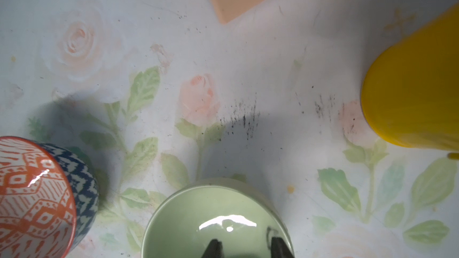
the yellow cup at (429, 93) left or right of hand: Right
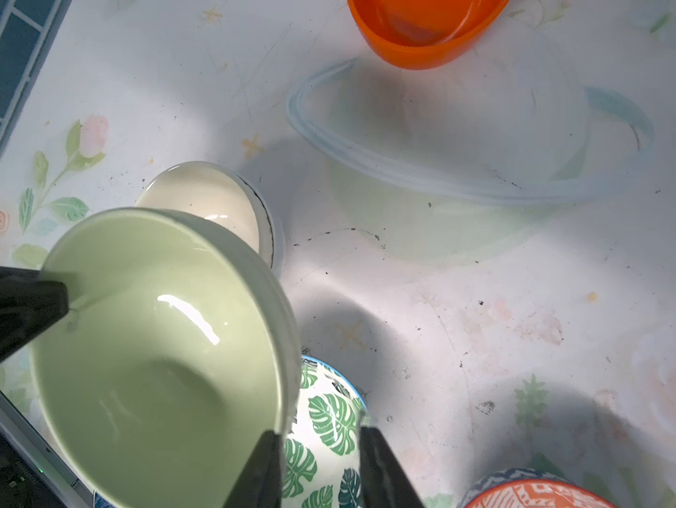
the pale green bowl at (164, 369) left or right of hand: Left
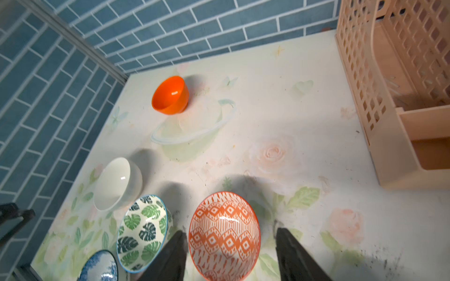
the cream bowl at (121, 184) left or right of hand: Left
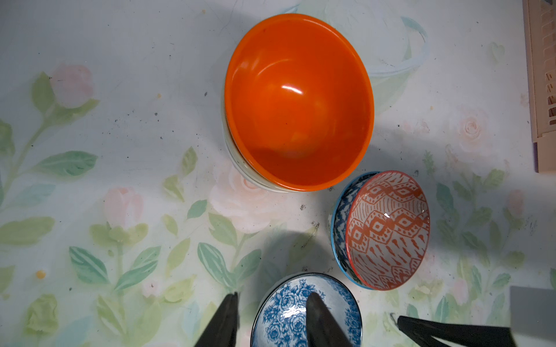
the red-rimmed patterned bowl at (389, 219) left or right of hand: Right
